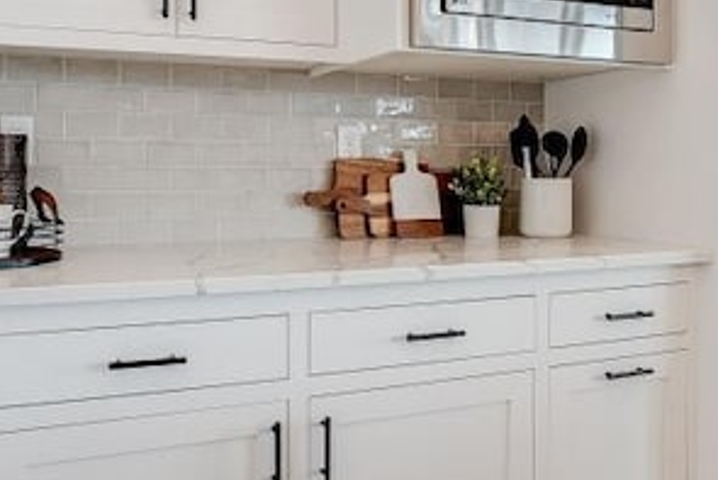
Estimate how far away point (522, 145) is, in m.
2.400
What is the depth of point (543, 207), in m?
2.291
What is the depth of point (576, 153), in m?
2.343
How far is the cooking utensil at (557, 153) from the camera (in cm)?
237.3
